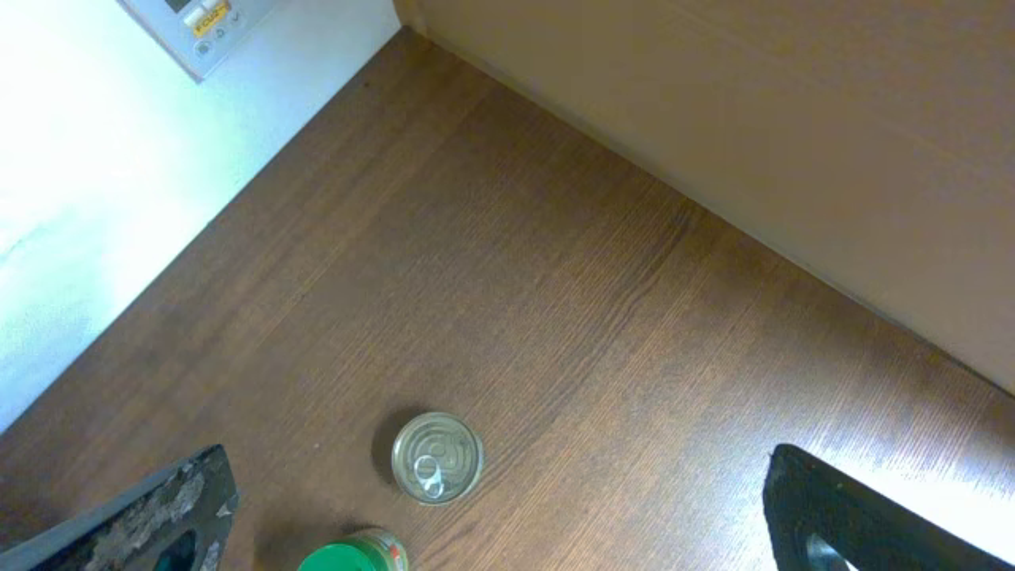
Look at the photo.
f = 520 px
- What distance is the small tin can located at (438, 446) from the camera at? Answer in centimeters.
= 43.8
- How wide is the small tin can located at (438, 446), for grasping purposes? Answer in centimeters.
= 7.4
